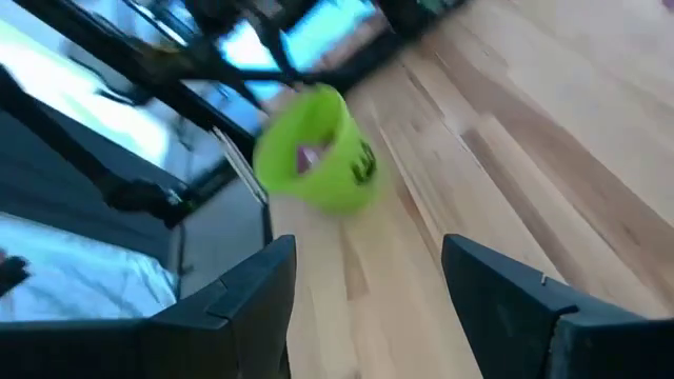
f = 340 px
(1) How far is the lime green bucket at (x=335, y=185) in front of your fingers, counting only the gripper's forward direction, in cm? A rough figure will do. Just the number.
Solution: 29
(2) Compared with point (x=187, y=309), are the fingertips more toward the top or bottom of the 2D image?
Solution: top
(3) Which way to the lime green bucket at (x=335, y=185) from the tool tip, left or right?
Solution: left
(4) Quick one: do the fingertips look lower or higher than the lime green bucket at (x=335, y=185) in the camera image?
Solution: lower
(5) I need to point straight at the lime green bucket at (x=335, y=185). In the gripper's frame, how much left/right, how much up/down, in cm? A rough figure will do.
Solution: left: 2, down: 8
